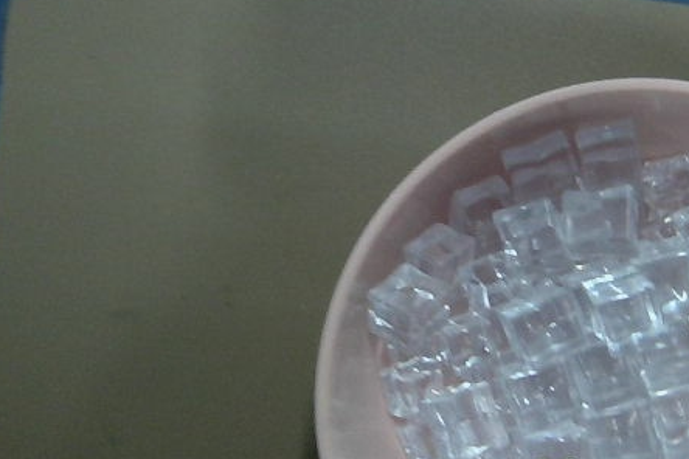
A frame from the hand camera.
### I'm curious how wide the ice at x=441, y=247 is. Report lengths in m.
Roughly 0.02 m

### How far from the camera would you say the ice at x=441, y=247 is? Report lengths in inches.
Roughly 11 in

